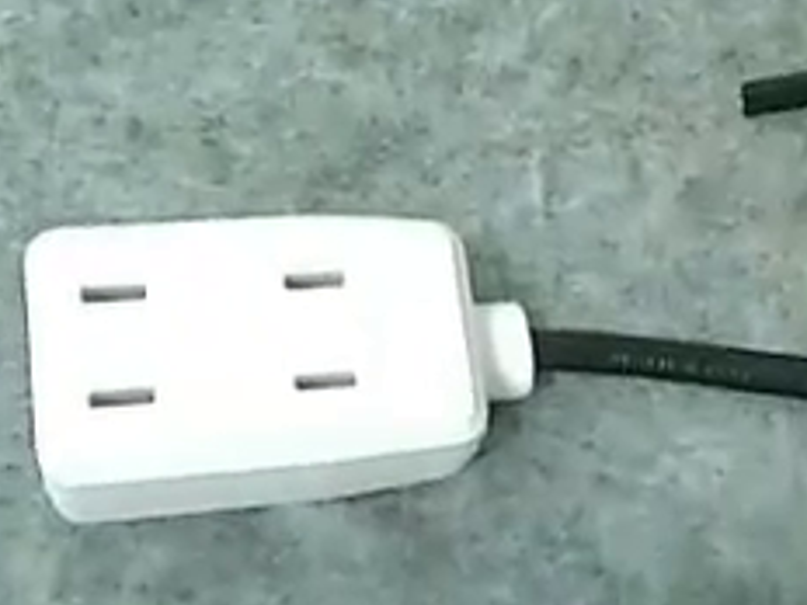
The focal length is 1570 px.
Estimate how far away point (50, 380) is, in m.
0.168
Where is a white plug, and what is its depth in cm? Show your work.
Position in the image: (217, 359)
Edges: (34, 377), (530, 349)
Span in pixels = sqrt((530 - 34)**2 + (377 - 349)**2) = 497 px
True span ~ 5.6 cm
Depth = focal length * true span / span in pixels = 1570 * 5.6 / 497 = 17.7 cm
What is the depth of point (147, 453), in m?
0.168
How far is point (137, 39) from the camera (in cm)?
21.2
